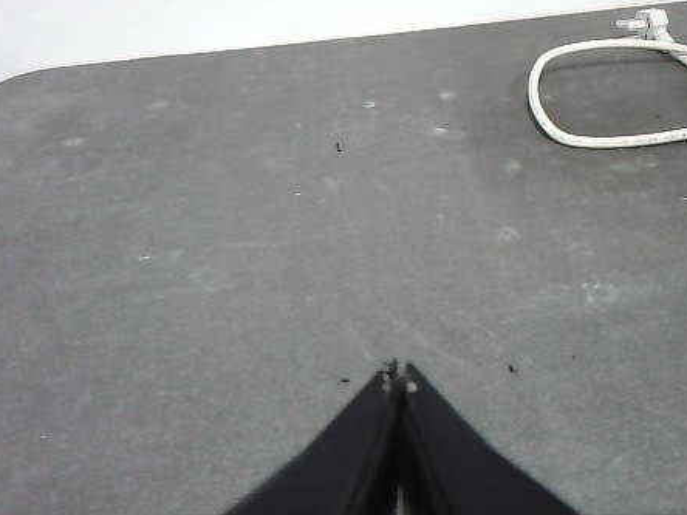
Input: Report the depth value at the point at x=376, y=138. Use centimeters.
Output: 52.0 centimeters
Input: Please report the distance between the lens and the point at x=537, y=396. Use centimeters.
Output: 28.7 centimeters
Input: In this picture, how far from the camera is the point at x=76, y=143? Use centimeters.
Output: 57.1 centimeters
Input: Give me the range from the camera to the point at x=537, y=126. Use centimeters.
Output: 50.5 centimeters
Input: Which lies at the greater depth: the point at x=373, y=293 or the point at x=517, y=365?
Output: The point at x=373, y=293
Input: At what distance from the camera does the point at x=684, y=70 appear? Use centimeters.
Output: 55.9 centimeters
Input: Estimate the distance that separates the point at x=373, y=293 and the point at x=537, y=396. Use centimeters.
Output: 10.6 centimeters
